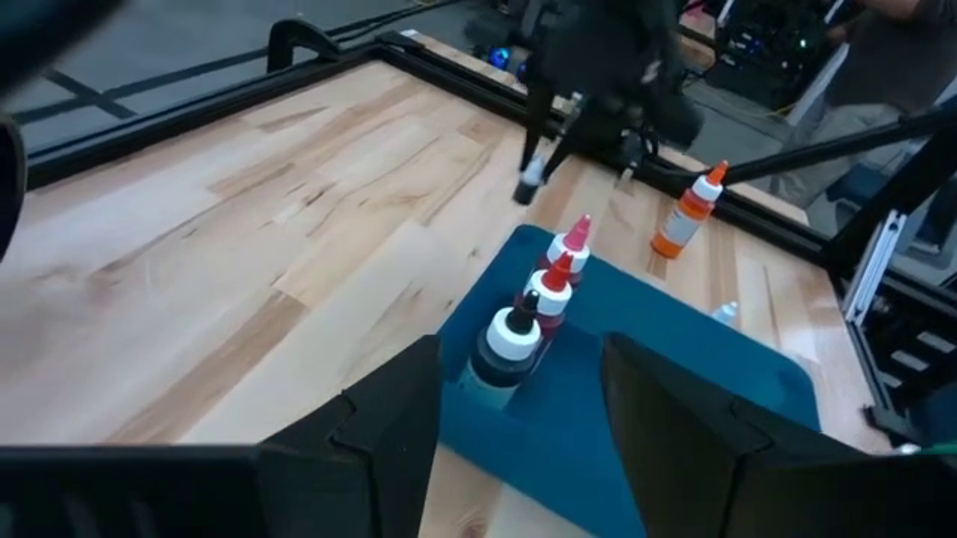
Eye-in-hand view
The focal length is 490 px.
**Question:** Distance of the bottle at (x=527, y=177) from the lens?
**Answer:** The bottle at (x=527, y=177) lies at roughly 403 mm from the camera.

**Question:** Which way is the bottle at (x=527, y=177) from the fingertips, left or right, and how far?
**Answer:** With respect to the gripper tips, the lateral displacement of the bottle at (x=527, y=177) is 26 mm to the right.

